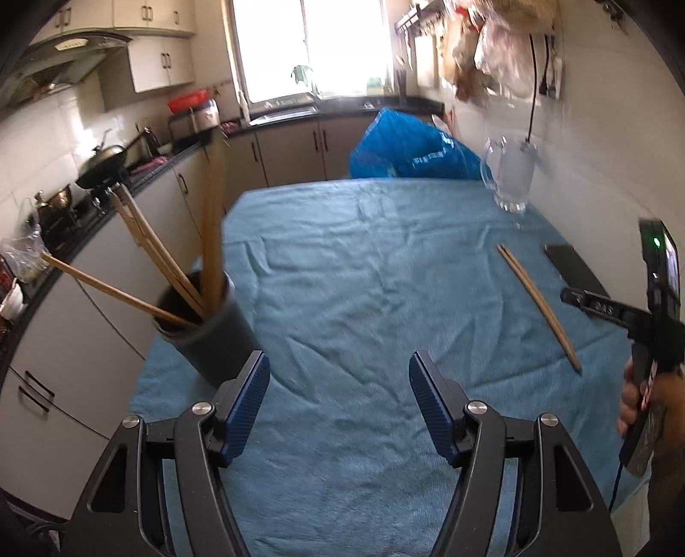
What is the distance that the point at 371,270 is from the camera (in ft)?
1.167

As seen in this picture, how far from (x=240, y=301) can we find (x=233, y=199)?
1.497 m

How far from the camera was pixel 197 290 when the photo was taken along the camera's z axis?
228 mm

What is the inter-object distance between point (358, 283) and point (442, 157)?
0.476m

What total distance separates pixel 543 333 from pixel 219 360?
0.359 meters

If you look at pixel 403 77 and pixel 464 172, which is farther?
pixel 403 77

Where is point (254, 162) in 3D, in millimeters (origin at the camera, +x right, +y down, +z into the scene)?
(-522, -751, 1401)

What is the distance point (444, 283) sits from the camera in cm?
32.8

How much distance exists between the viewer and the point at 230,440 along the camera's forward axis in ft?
0.219

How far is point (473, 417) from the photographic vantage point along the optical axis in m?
0.069

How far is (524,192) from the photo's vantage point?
0.435m

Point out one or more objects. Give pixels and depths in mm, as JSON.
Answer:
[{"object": "dark holder cup", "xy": [206, 330], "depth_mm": 182}]

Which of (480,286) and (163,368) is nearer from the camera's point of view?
(163,368)

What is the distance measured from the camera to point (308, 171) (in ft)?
4.761

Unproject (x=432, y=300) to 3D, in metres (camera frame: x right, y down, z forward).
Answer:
(0.112, 0.017, 0.308)

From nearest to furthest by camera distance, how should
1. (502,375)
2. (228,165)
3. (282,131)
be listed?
(502,375) → (282,131) → (228,165)

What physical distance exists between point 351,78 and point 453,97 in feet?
3.067

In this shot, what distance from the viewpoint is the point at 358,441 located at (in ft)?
0.650
